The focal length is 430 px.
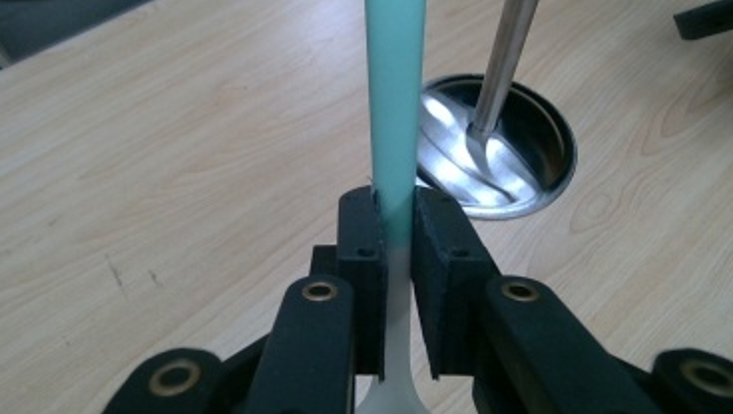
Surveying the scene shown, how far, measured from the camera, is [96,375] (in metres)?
0.258

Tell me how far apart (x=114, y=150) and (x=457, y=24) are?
13.18 inches

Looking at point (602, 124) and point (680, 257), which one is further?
point (602, 124)

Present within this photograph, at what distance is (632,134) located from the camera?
0.350m

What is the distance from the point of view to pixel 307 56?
0.404 meters

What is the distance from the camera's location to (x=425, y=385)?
0.836 feet

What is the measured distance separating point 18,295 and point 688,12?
0.530 m

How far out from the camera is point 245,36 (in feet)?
1.378

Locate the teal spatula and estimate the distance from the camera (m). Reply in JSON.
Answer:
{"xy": [393, 80], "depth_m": 0.083}

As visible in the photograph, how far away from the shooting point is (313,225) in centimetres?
31.0

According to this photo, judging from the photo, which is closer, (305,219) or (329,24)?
(305,219)

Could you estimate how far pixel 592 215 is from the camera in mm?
312

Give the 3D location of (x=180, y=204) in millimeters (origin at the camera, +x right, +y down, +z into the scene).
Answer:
(-141, -2, 321)

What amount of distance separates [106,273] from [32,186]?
0.369 ft

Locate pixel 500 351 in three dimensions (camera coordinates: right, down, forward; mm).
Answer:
(20, 22, 66)

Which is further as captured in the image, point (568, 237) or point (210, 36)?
point (210, 36)

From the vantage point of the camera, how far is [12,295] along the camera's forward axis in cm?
28.5

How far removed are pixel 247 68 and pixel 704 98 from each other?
0.396 meters
